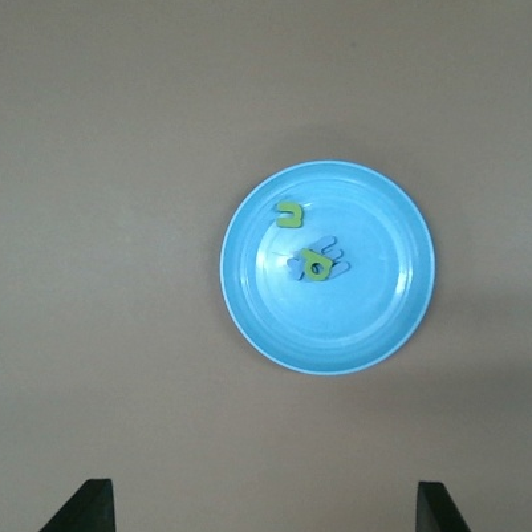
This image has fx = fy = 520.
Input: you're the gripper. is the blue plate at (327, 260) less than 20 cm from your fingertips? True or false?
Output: False.
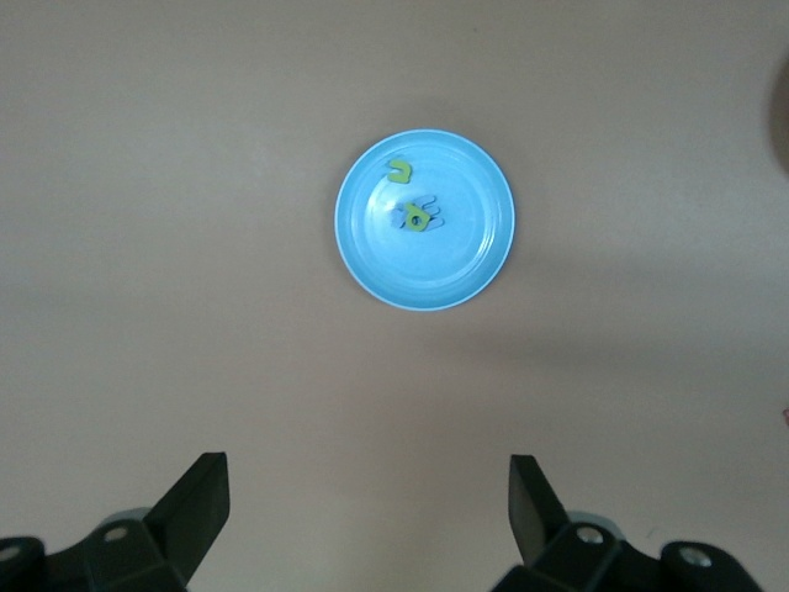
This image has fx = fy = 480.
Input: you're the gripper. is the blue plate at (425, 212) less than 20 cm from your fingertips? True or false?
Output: False.
